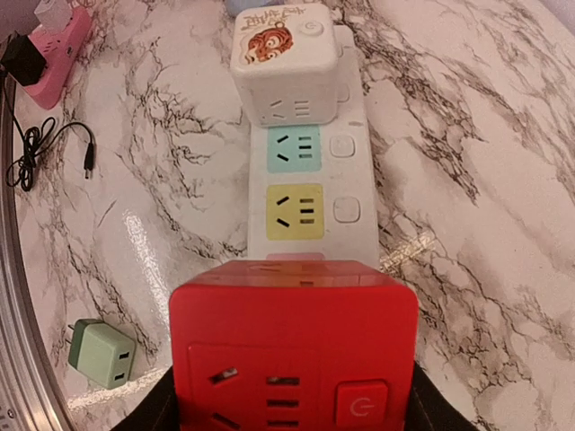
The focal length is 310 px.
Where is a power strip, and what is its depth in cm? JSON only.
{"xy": [312, 184], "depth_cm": 18.7}
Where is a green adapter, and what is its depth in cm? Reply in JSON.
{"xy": [101, 350], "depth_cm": 17.8}
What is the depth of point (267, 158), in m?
0.19
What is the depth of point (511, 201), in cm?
19.7
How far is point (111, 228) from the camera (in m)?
0.23
